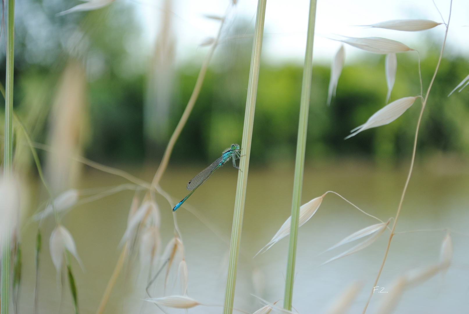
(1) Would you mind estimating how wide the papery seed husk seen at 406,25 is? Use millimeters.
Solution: 3 mm
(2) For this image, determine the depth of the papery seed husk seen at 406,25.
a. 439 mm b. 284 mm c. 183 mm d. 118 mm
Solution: d. 118 mm
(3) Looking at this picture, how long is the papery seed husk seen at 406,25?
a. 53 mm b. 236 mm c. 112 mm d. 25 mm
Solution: d. 25 mm
